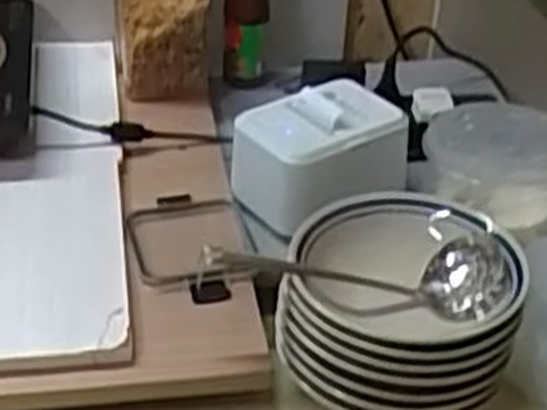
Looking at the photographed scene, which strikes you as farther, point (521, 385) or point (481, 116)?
point (481, 116)

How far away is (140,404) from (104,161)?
0.953 feet

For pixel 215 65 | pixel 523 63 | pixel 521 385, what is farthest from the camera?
pixel 523 63

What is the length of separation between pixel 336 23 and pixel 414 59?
3.87 inches

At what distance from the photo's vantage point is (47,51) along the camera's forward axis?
116.7cm

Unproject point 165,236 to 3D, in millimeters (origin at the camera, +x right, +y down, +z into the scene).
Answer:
(-96, 28, 905)

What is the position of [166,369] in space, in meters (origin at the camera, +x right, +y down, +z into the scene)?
(-0.080, 0.123, 0.768)

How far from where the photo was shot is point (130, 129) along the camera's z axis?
3.339 ft

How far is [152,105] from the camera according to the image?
1.082m

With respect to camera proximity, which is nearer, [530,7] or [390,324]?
[390,324]

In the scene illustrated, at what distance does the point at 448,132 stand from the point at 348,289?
8.84 inches

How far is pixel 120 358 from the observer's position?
76.7 cm

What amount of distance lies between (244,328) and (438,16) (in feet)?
1.825

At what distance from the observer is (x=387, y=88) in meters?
1.051

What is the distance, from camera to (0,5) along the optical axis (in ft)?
3.808

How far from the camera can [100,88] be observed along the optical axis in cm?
119.6

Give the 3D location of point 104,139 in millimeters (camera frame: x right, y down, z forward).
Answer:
(-167, -64, 1004)

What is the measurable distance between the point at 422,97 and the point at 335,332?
369 millimetres

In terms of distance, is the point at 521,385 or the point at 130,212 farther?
the point at 130,212

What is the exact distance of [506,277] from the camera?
2.528 ft

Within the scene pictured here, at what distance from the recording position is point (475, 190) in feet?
2.950

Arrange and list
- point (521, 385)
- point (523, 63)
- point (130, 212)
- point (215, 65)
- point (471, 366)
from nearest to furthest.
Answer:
1. point (471, 366)
2. point (521, 385)
3. point (130, 212)
4. point (215, 65)
5. point (523, 63)

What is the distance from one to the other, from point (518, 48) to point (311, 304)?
1.922ft
